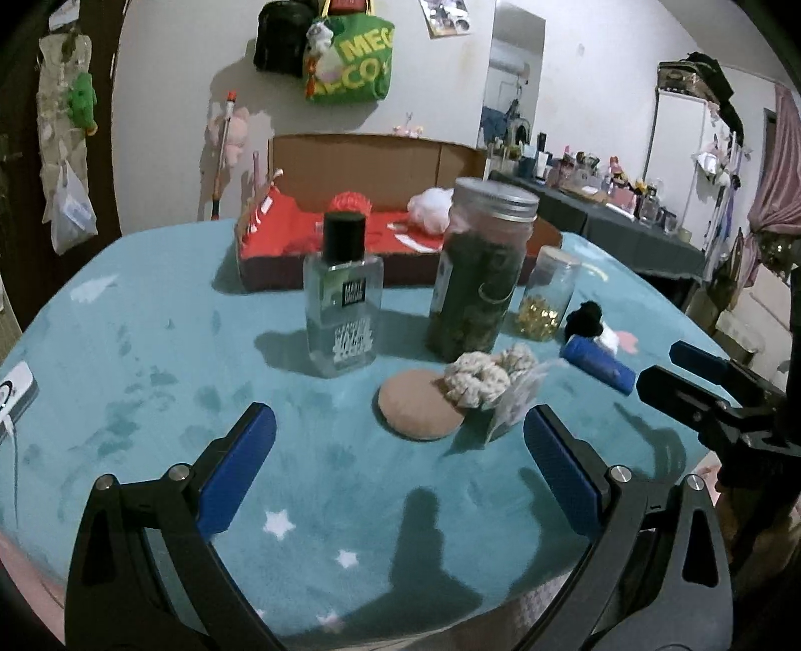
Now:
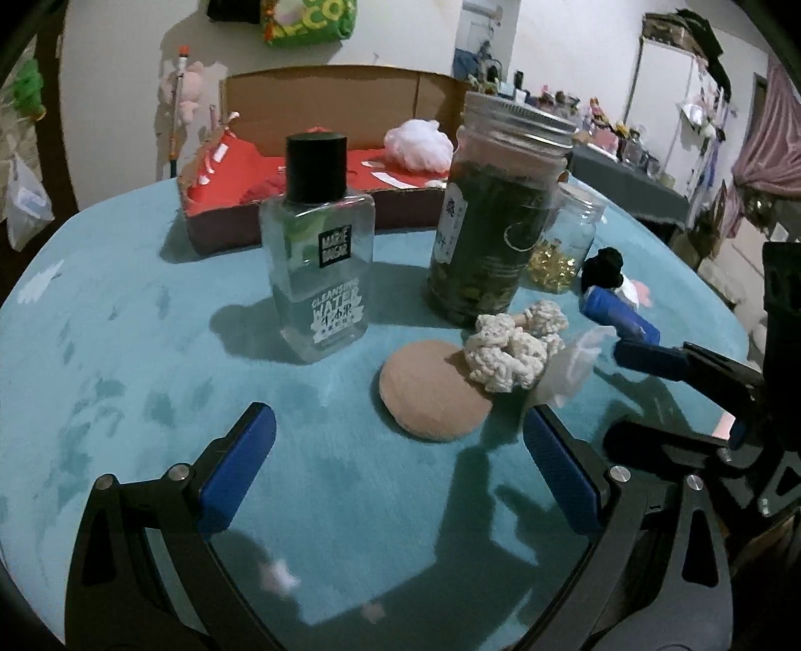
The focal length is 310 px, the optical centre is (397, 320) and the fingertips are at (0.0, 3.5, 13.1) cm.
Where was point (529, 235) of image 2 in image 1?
[502, 290]
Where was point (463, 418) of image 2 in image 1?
[439, 425]
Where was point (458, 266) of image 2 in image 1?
[448, 314]
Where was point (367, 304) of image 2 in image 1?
[376, 338]
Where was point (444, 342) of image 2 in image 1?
[434, 371]
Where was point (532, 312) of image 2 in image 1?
[508, 352]
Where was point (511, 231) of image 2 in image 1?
[485, 287]
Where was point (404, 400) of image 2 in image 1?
[395, 408]
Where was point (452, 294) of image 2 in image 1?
[444, 336]
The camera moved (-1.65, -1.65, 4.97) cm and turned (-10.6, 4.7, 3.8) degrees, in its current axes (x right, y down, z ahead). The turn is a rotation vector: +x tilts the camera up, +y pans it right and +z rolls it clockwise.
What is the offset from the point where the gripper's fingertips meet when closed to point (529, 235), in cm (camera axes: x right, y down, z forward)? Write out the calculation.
In image 1: (502, 290)
Lens distortion: too large to triangulate
Depth ≈ 14.0 cm
Right of the camera ≈ 6.5 cm
Down from the camera ≈ -4.2 cm
From the fingertips = (right, down, depth) - fingertips = (6.5, -4.2, 14.0) - (0.0, 3.5, 13.1) = (6.5, -7.7, 0.9) cm
Between the fingers? no
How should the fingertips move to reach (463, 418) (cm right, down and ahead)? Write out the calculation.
In image 1: (439, 425)
Lens distortion: small
With the camera's turn undone = (439, 425) rotated by (10.6, -4.7, -3.8) degrees = (417, 362)
Parallax in y = 362 - 418 = -56 px
Pixels from centre = 362 - 320 = 42 px
Depth = (focal length * move down - pixels from centre * move ahead) / parallax = (310 * (-1.65) - 42 * 4.97) / (-56) = (-511.5 - 208.74) / (-56) = -720.24 / (-56) = 12.9 cm
Right of the camera ≈ 2.9 cm
Down from the camera ≈ 4.3 cm
From the fingertips = (right, down, depth) - fingertips = (2.9, 4.3, 12.9) - (0.0, 3.5, 13.1) = (2.9, 0.8, -0.2) cm
Between the fingers? maybe
